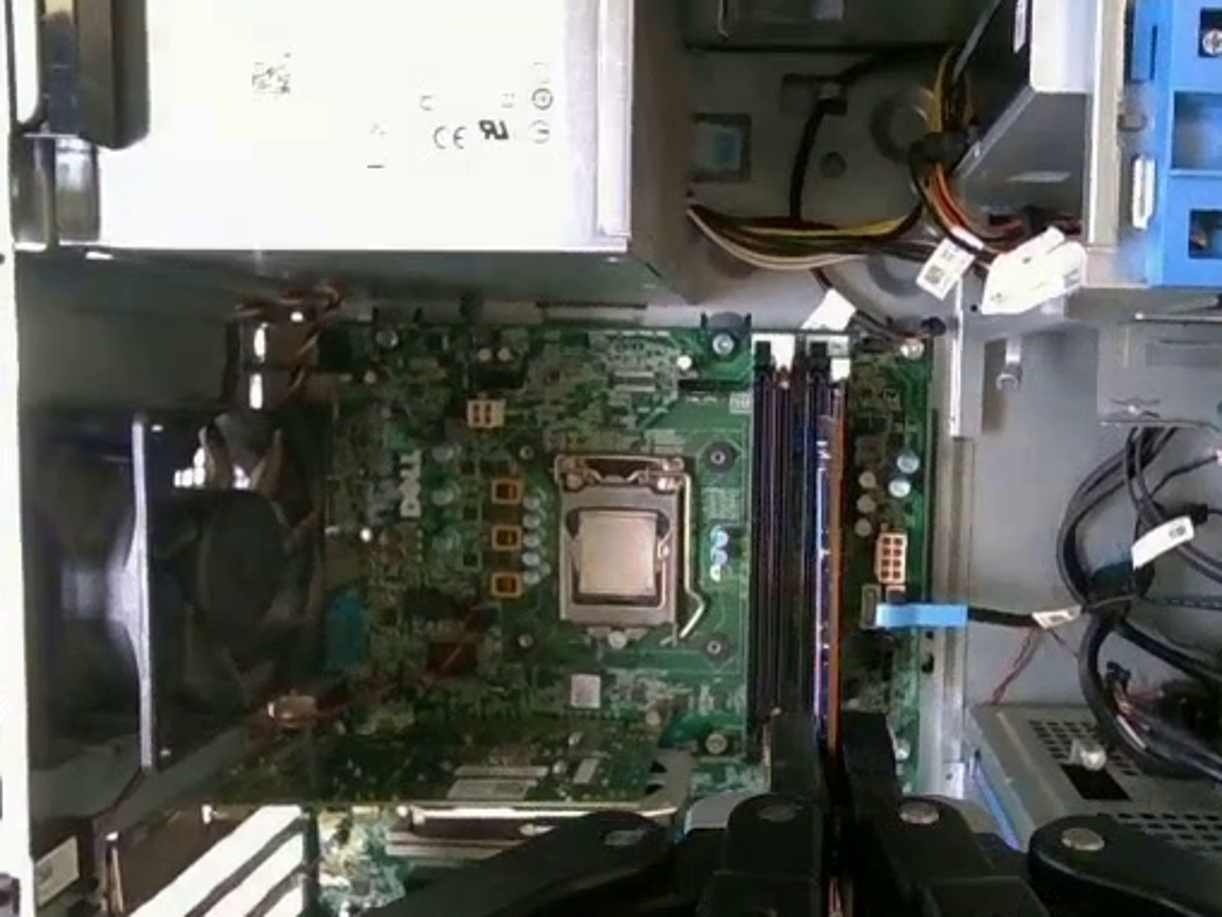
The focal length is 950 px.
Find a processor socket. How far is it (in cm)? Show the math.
Pixel: (620, 500)
Opposite edges: (620, 457), (620, 625)
Apparent span = 625 - 457 = 168 px
Physical span ≈ 6.5 cm
Distance from the camera = focal length * physical span / apparent span = 950 * 6.5 / 168 = 36.8 cm
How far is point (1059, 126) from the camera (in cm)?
24.4
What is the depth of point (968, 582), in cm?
38.6
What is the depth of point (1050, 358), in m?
0.378
